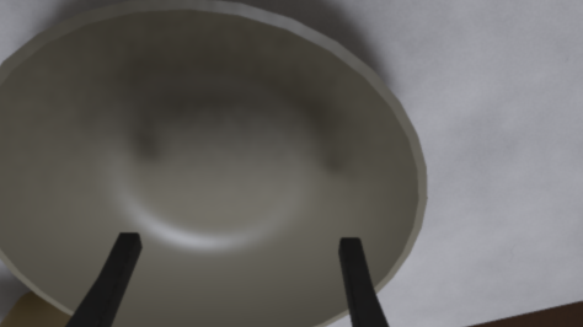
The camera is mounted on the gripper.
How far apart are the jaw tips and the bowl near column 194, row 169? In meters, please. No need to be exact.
Around 0.04 meters.

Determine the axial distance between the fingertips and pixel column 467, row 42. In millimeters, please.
Around 45 millimeters.

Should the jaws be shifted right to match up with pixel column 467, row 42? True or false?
True.

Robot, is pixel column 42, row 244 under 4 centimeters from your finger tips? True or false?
False.

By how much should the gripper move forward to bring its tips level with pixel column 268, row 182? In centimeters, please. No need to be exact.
Around 4 centimeters.

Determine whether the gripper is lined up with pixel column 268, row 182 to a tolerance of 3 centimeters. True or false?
True.

